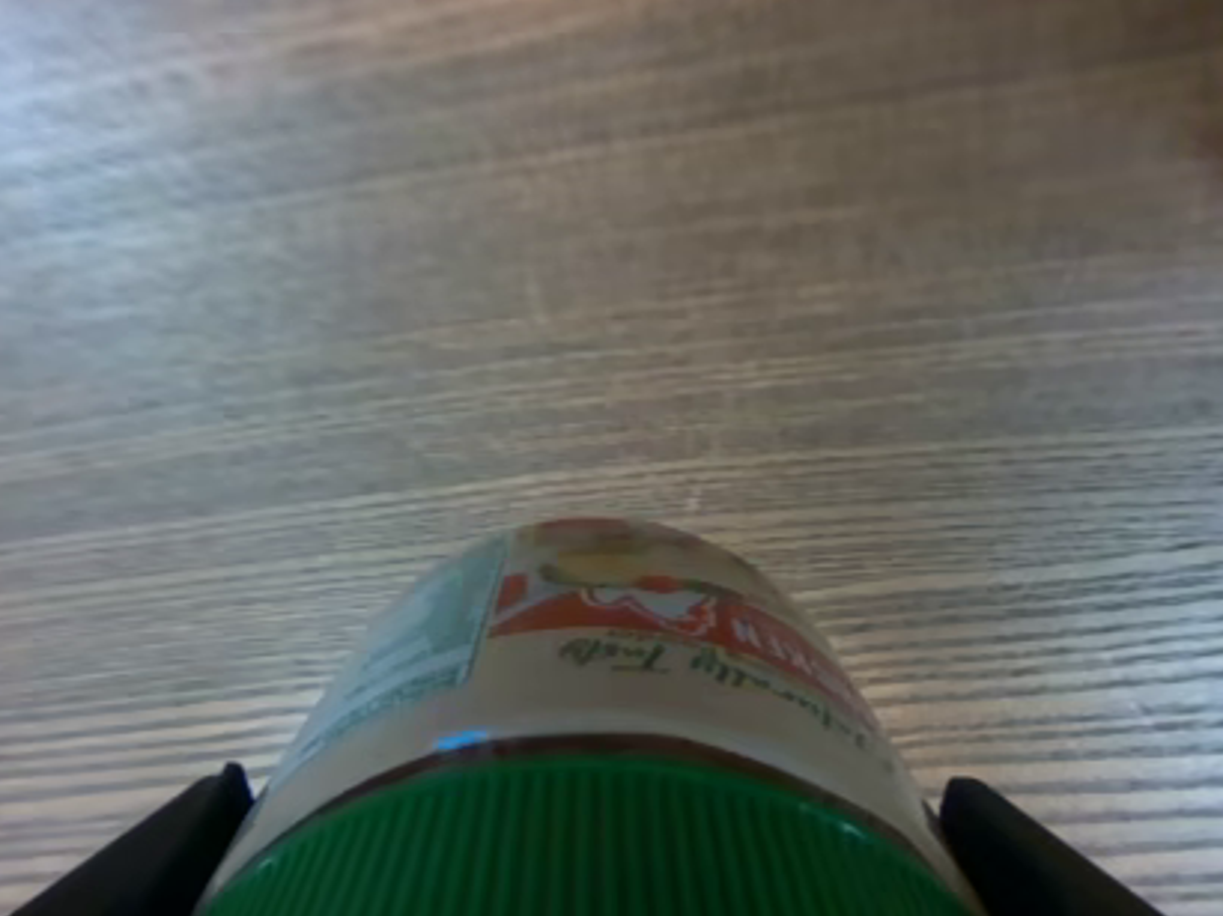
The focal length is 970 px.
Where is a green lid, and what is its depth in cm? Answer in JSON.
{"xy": [529, 881], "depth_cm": 6.0}
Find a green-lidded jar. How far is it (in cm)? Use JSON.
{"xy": [589, 816], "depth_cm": 6.3}
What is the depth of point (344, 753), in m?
0.075
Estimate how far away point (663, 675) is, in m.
0.077
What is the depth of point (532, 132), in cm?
18.4
